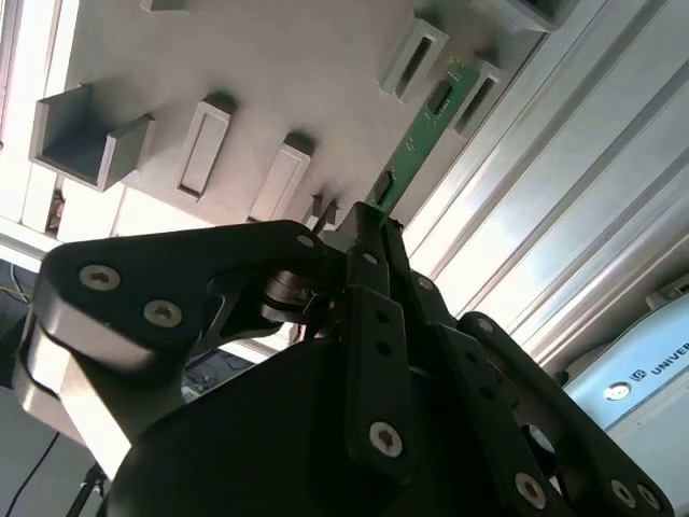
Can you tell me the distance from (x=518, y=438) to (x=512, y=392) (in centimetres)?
3.3

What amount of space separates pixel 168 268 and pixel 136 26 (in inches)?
7.36

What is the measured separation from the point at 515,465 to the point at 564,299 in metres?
0.265

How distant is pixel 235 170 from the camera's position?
0.251 metres

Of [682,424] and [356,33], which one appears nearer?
[356,33]

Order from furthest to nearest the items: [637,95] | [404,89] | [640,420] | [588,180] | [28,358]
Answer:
[640,420] > [588,180] > [637,95] > [404,89] > [28,358]

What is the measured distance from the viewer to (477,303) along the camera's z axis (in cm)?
30.6

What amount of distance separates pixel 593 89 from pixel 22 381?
0.271m

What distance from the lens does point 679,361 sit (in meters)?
0.278

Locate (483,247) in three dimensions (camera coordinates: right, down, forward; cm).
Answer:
(9.3, -0.5, 28.1)

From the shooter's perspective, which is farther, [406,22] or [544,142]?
[544,142]

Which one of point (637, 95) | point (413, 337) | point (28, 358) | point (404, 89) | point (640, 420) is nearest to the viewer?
point (28, 358)

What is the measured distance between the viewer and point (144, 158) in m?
0.249

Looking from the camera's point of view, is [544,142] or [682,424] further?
[682,424]

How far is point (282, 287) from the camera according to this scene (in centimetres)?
11.1

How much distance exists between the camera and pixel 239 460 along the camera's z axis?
6.0 centimetres

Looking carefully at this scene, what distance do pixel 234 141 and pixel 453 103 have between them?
134 mm

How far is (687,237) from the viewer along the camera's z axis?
27.2 cm

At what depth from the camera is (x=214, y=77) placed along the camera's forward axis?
0.224 meters

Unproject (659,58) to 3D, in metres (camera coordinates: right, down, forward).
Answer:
(0.164, -0.102, 0.218)

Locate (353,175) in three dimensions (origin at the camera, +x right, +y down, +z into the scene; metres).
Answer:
(0.006, -0.047, 0.251)

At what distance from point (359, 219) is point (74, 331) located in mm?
102

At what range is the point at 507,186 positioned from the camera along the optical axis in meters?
0.258
